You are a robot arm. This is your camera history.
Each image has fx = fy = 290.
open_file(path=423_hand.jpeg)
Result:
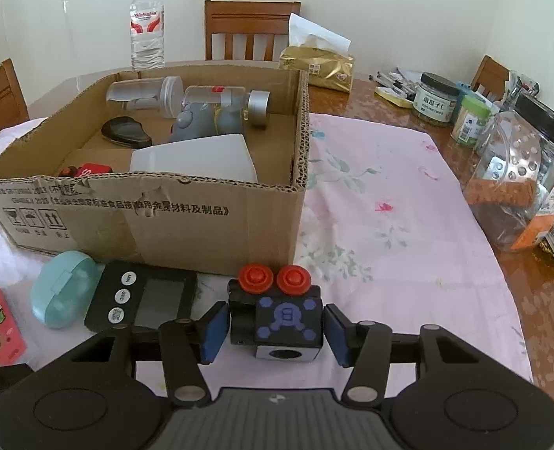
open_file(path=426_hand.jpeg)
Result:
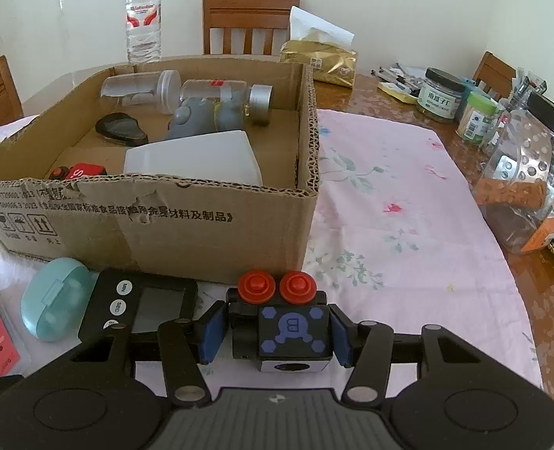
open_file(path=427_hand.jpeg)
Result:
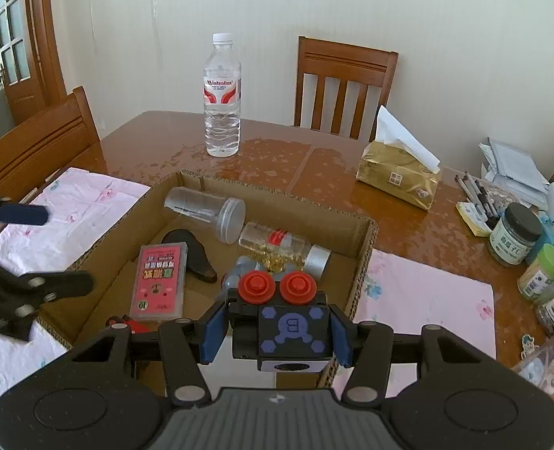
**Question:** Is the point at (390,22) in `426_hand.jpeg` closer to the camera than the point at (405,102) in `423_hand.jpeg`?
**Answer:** no

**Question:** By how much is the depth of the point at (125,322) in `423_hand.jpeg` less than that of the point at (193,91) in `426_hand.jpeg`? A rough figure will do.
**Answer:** 11 cm

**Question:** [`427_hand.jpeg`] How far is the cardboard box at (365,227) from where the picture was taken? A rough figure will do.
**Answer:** 30 cm

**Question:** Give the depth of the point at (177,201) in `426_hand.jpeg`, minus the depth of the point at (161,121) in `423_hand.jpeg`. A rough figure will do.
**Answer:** -19 cm

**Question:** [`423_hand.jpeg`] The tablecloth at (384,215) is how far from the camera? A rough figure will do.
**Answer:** 24 cm

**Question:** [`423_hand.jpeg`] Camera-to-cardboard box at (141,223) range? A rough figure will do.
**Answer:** 15 cm

